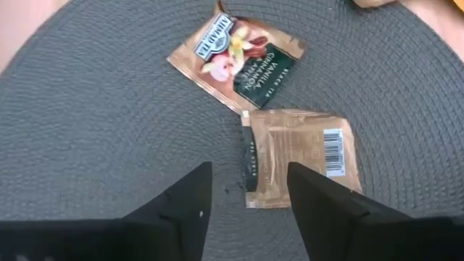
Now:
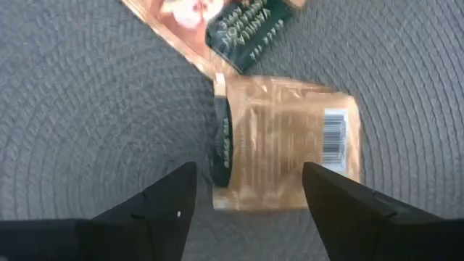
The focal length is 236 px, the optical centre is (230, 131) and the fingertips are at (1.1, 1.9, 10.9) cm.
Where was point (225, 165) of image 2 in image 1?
[253, 175]
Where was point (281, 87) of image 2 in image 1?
[290, 116]
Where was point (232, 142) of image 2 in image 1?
[257, 158]
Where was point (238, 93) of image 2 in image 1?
[259, 123]
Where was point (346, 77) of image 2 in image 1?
[342, 104]
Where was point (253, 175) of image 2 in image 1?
[274, 181]
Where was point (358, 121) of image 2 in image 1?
[352, 137]
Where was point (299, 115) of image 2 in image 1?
[304, 136]
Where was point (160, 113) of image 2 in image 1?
[205, 141]
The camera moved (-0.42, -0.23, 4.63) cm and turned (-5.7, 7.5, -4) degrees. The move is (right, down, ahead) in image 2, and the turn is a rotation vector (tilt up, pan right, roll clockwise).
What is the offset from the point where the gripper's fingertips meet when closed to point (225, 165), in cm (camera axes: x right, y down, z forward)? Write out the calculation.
Same point in image 1: (253, 175)
Lens distortion: small
Corrected for the turn = (253, 175) rotated by (5.7, -7.5, 4) degrees = (220, 151)
Parallax in y = 151 - 165 = -14 px
Pixels from centre = 151 - 131 = 20 px
Depth = (focal length · move down - pixels from centre · move ahead) / parallax = (236 · (-0.23) - 20 · 4.63) / (-14) = (-54.28 - 92.6) / (-14) = -146.88 / (-14) = 10.5 cm
Right of the camera = (x - centre x) · depth / focal length = (225 - 230) · 10.5 / 236 = -0.2 cm
Down from the camera = (y - centre y) · depth / focal length = (165 - 131) · 10.5 / 236 = 1.5 cm
Offset = (right, down, depth) - fingertips = (-0.2, 1.5, 10.5) - (1.1, 1.9, 10.9) = (-1.3, -0.4, -0.4) cm
Is that point where the fingertips would close? yes
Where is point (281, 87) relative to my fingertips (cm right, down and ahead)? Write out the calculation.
Same point in image 1: (290, 116)
Lens distortion: small
Corrected for the turn = (290, 116) rotated by (5.7, -7.5, 4) degrees = (260, 96)
Parallax in x = 260 - 281 = -21 px
Pixels from centre = 260 - 230 = 30 px
Depth = (focal length · move right - pixels from centre · move ahead) / parallax = (236 · (-0.42) - 30 · 4.63) / (-21) = (-99.12 - 138.9) / (-21) = -238.02 / (-21) = 11.3 cm
Right of the camera = (x - centre x) · depth / focal length = (281 - 230) · 11.3 / 236 = 2.4 cm
Down from the camera = (y - centre y) · depth / focal length = (87 - 131) · 11.3 / 236 = -2.1 cm
Offset = (right, down, depth) - fingertips = (2.4, -2.1, 11.3) - (1.1, 1.9, 10.9) = (1.3, -4.0, 0.4) cm
Is that point where the fingertips would close? no
